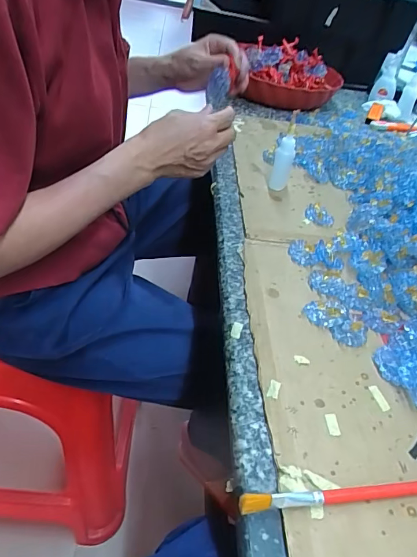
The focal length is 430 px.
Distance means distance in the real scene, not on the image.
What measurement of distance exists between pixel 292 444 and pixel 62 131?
349 mm

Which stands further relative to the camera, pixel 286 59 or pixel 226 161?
pixel 286 59

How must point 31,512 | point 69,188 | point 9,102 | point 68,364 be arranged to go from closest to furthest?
point 9,102
point 69,188
point 68,364
point 31,512

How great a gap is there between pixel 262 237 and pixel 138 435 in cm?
75.7

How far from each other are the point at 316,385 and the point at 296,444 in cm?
5.3

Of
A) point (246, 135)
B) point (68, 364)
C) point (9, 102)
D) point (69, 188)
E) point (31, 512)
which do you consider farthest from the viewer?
point (31, 512)

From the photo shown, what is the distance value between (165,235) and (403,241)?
432mm

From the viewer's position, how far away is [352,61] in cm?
93.9

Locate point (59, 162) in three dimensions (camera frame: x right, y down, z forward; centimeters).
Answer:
(-16.2, -12.6, 46.7)

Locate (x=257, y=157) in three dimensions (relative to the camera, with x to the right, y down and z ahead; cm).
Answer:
(6.9, -17.0, 60.6)

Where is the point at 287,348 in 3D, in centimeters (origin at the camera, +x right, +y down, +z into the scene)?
(6.3, 5.6, 34.6)

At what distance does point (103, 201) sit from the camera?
43.7 centimetres

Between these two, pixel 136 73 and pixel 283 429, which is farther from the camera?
pixel 136 73

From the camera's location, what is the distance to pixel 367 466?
282 millimetres

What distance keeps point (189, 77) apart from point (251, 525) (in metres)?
0.564

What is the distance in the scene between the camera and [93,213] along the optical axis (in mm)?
440

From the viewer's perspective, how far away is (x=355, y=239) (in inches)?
18.22

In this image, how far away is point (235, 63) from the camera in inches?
21.75

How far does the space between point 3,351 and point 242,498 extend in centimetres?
38.8

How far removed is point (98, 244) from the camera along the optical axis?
1.821ft

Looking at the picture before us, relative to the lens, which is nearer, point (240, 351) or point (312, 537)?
point (312, 537)

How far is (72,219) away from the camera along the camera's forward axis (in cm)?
42.7

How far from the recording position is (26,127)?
0.349 m
